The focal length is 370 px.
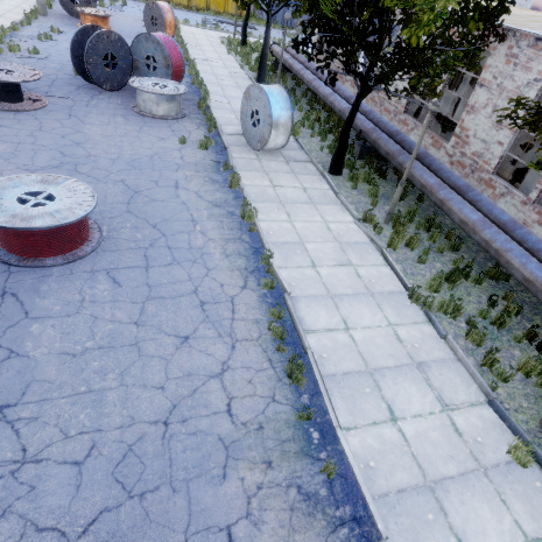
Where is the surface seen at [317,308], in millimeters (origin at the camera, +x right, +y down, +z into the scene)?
(968, 781, 7551)

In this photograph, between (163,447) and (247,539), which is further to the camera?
(163,447)

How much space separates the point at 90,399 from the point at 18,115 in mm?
11215

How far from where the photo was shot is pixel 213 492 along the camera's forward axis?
14.9 ft

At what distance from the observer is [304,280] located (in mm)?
8273

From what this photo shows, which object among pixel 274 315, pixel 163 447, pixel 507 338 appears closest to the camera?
pixel 163 447

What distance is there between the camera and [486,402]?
6.31 m

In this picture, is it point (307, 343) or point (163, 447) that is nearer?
point (163, 447)

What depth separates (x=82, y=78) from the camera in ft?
54.8

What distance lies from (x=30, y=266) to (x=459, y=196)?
10.4 m

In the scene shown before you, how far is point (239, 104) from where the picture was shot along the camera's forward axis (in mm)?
17891

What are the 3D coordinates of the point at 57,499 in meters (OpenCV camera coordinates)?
(-2.46, 2.66, 4.28)

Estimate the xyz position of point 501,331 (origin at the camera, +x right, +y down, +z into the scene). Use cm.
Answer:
(513, 136, 794)

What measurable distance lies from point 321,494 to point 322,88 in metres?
17.7

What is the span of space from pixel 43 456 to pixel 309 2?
37.2 feet

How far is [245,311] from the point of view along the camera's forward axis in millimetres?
7199

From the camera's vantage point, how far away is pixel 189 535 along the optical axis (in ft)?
13.6

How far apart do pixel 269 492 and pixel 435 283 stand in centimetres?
601

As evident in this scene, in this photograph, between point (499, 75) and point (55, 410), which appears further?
point (499, 75)

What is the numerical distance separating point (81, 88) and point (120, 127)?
13.7ft

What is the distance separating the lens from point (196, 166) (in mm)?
11935

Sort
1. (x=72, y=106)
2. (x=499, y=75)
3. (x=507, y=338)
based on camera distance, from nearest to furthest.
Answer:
(x=507, y=338), (x=499, y=75), (x=72, y=106)

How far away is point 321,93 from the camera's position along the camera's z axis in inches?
709
